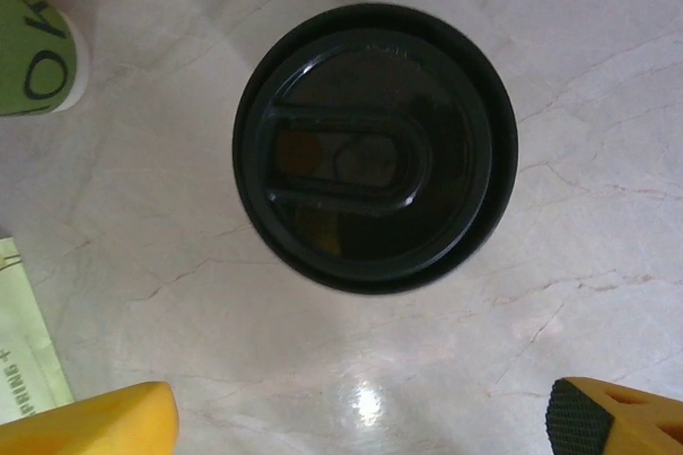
Moving straight along its axis, the tool tip reaches the level of the black lid at (x=375, y=133) after 5.7 cm.
I need to move sideways to line up with the black lid at (x=375, y=133), and the move is 0.4 cm to the right.
